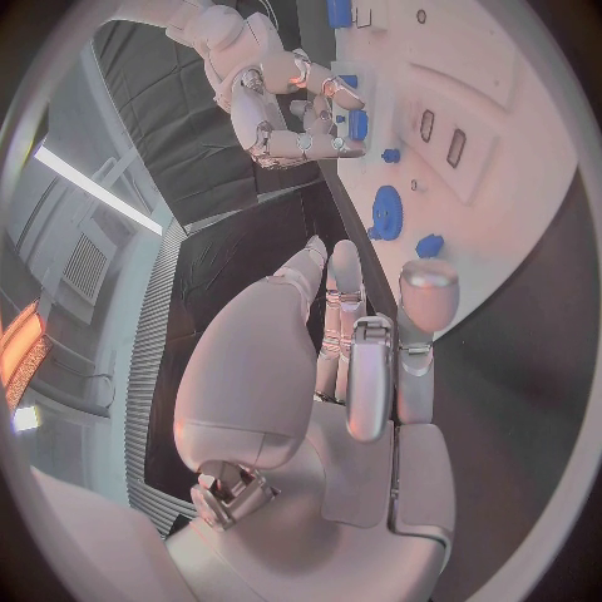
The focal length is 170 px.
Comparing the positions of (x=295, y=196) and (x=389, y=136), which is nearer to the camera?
(x=389, y=136)

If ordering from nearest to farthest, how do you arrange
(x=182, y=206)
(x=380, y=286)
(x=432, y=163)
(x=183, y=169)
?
(x=432, y=163) → (x=380, y=286) → (x=183, y=169) → (x=182, y=206)

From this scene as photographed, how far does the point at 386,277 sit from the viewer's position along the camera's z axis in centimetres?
25.8

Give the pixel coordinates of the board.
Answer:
[502,164]

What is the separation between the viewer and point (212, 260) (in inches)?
46.61

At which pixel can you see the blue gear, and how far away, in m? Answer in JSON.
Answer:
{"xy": [385, 211], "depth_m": 0.192}

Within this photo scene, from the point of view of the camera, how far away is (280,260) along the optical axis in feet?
3.38

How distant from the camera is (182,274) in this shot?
122.2cm

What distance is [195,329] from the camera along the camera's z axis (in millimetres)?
993

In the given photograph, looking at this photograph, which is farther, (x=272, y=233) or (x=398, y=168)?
(x=272, y=233)

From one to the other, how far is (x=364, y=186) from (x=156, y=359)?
5.161 ft

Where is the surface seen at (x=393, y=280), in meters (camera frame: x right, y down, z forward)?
(0.139, -0.026, 0.239)

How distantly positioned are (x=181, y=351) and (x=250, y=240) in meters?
0.79

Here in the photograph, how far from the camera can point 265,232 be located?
1.16m

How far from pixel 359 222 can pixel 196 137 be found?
3.538ft

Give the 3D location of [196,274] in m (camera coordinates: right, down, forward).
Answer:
(-0.835, -0.171, 1.175)

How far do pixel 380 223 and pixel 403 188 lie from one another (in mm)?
51

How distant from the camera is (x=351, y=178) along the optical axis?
1.028 feet

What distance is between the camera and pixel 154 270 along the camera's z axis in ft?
4.66
